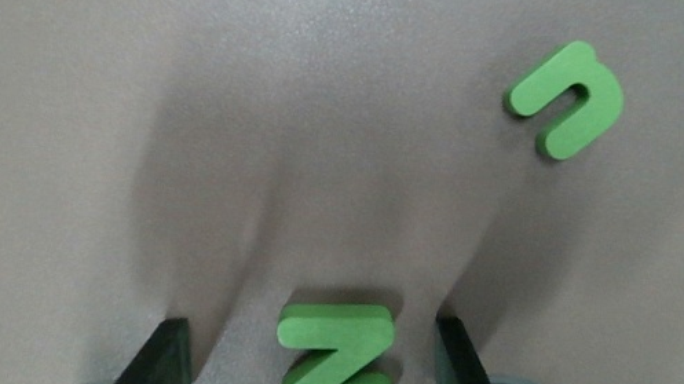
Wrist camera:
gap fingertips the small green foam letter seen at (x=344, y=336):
27 mm
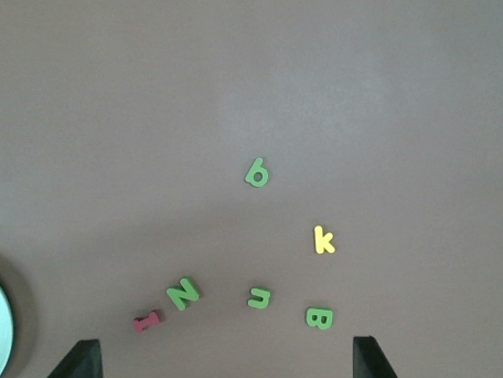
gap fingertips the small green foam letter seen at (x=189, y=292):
365 mm
